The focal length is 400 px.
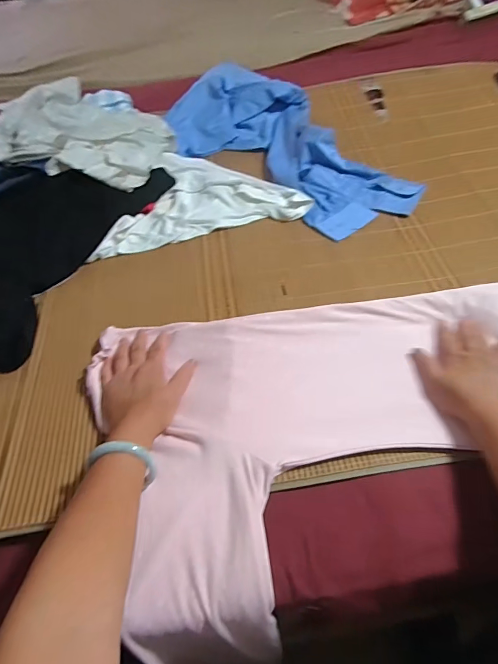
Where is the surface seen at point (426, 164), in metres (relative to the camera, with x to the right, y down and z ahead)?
(0.385, -0.358, 0.889)

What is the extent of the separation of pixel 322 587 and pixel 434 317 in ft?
1.31

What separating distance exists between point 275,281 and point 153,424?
0.31 meters

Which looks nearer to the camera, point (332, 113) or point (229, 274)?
point (229, 274)

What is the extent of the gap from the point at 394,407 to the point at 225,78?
2.940 ft

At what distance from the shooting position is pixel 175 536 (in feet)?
1.38

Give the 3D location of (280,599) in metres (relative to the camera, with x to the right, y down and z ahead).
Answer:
(0.033, 0.275, 0.395)

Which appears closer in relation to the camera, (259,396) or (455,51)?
(259,396)

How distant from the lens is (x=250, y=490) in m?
0.43

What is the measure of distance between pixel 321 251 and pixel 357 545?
0.47 metres

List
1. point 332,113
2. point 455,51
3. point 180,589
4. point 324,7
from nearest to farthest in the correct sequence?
point 180,589, point 332,113, point 455,51, point 324,7

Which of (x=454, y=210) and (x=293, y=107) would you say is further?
(x=293, y=107)

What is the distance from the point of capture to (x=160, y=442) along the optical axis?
48.5 centimetres

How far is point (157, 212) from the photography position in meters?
0.78

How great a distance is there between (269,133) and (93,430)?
2.530ft

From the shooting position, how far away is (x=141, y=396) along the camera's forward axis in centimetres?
50.2

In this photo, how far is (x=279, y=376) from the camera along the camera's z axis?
0.52m

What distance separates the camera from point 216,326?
1.934 ft

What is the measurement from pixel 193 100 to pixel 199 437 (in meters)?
0.82

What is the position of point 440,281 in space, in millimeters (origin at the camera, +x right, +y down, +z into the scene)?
(312, -81, 655)

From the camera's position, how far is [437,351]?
55.0 centimetres

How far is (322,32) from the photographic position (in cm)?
139.4

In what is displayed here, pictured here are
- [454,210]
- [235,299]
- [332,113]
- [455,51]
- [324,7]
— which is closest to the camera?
[235,299]
